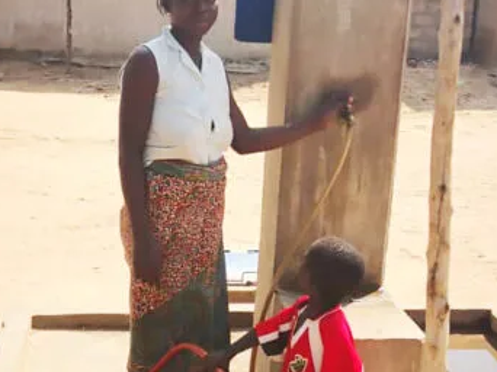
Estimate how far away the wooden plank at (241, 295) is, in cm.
507.4
